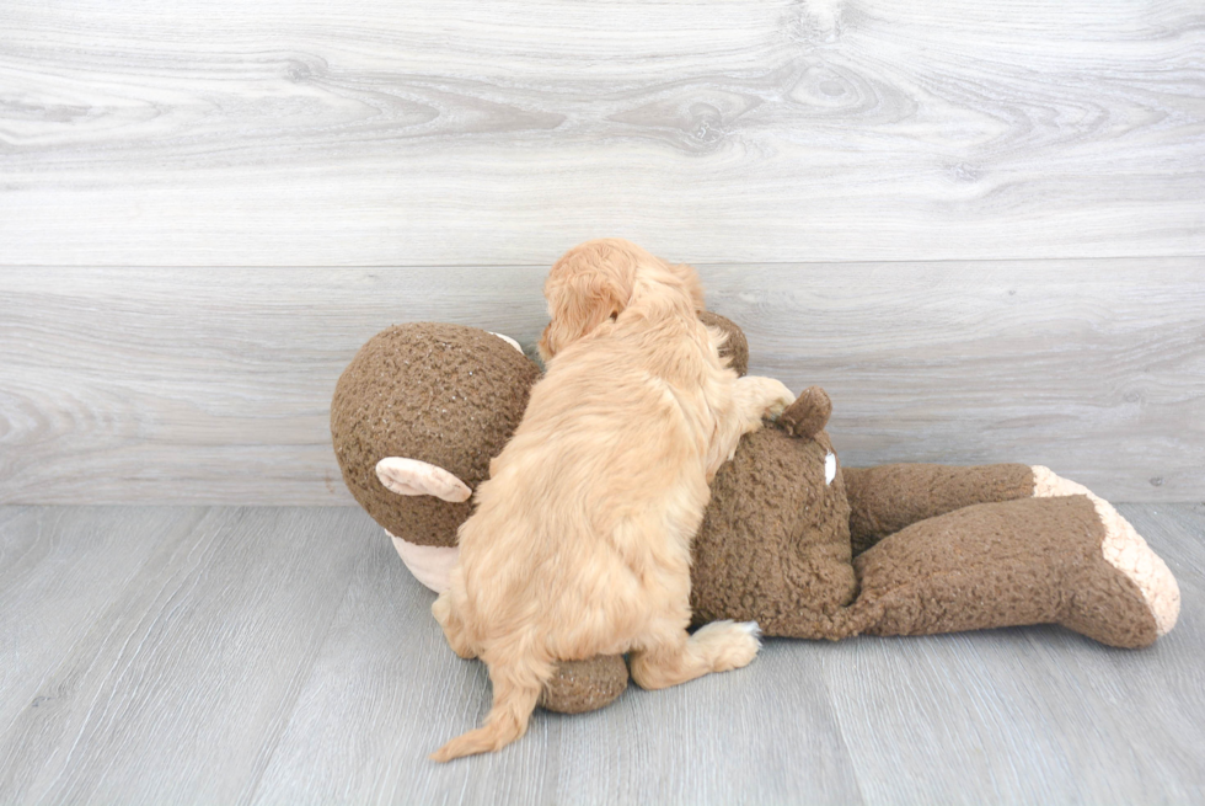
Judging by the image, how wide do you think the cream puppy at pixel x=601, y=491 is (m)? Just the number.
0.122

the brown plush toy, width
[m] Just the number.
0.176

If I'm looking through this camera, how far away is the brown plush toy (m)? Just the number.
0.640

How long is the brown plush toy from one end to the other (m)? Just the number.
0.536

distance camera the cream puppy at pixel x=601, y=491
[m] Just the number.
0.570

